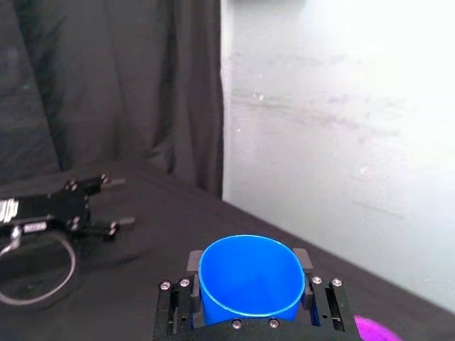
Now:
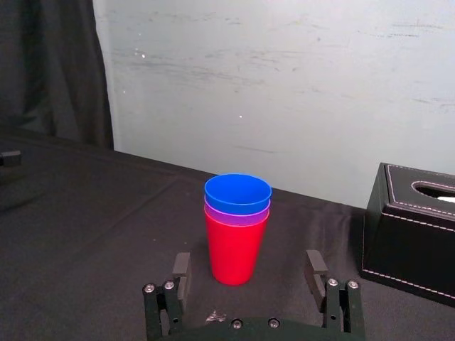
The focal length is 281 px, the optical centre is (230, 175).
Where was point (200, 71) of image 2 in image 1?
[320, 116]
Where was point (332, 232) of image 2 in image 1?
out of view
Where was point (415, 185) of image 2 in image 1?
out of view
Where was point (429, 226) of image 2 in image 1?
out of view
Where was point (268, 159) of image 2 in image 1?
[394, 224]
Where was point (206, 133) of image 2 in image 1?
[319, 182]
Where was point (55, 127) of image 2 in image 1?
[174, 160]
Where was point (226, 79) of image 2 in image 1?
[350, 126]
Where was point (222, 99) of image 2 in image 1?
[342, 147]
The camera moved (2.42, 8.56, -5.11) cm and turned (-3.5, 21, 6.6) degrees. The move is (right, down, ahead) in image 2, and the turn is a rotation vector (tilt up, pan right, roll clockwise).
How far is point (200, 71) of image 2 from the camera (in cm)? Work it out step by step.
In image 1: (320, 116)
Lens distortion: small
Without the rotation = (320, 116) rotated by (3.5, -21, -6.6) degrees = (207, 97)
Parallax in y = 97 - 71 = 26 px
Pixels from centre = 97 - 175 = -78 px
Depth = (focal length × move down - pixels from centre × move ahead) / parallax = (281 × 8.56 - (-78) × (-5.11)) / 26 = (2405.36 - 398.58) / 26 = 2006.78 / 26 = 77.2 cm
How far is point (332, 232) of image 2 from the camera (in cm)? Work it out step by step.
In image 1: out of view, so can't triangulate
Estimated depth ≈ 38.5 cm
